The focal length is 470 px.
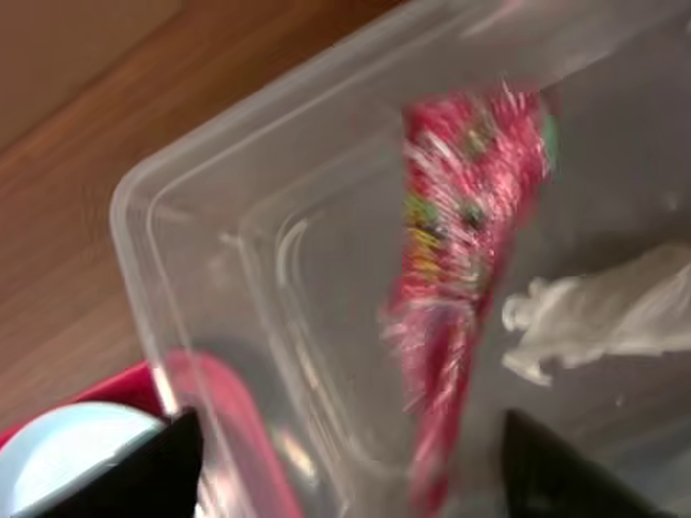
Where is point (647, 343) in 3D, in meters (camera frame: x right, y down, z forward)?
(0.128, 0.036, 0.196)

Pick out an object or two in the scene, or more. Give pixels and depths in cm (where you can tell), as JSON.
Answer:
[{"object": "red wrapper", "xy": [464, 245]}, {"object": "white napkin", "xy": [644, 308], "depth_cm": 19.7}, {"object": "clear tub", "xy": [228, 245]}]

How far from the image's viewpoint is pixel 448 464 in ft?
0.780

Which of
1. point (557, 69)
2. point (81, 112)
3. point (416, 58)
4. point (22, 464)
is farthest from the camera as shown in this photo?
point (81, 112)

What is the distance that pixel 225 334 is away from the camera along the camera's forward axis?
270 millimetres

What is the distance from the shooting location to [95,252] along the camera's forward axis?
30.3cm

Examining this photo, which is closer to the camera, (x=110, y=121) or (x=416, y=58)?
(x=416, y=58)

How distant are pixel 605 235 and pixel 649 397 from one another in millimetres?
80

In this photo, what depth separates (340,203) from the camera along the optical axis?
26.3cm

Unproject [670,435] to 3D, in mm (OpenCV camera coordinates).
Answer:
(152, 83, 215)

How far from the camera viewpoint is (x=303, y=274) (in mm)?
265

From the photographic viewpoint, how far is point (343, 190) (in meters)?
0.262

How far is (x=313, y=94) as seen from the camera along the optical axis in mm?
166

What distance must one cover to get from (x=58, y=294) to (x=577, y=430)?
1.047 ft

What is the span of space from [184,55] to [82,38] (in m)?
0.060

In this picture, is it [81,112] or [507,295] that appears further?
[81,112]

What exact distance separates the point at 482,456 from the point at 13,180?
34.9cm

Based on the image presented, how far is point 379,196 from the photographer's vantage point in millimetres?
259
